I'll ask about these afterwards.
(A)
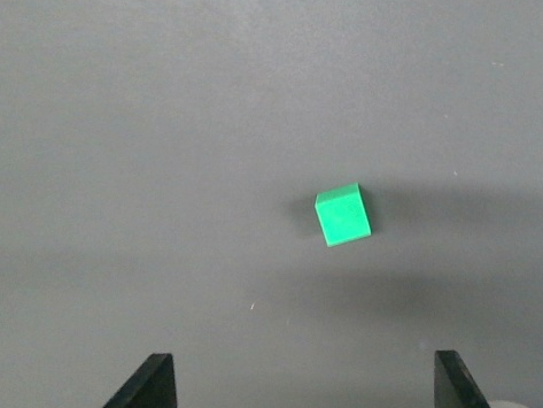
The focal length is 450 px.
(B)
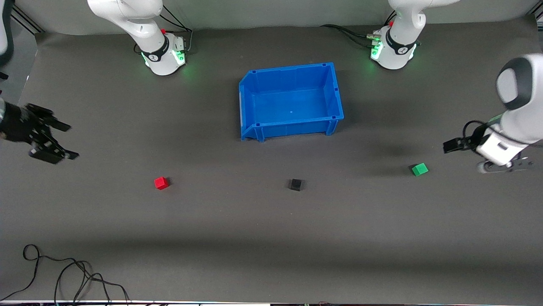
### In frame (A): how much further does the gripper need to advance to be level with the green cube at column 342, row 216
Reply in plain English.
The green cube at column 342, row 216: 18.2 cm.

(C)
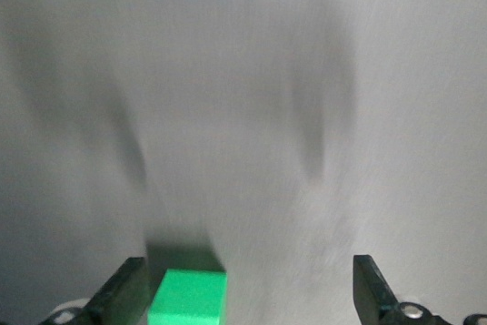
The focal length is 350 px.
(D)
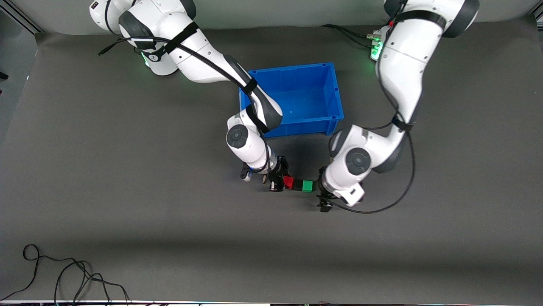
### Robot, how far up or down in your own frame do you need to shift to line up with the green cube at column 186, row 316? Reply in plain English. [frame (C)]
1.8 cm down.

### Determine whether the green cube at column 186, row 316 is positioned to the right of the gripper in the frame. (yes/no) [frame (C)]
No.

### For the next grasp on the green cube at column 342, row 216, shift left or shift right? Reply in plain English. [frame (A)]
Right.

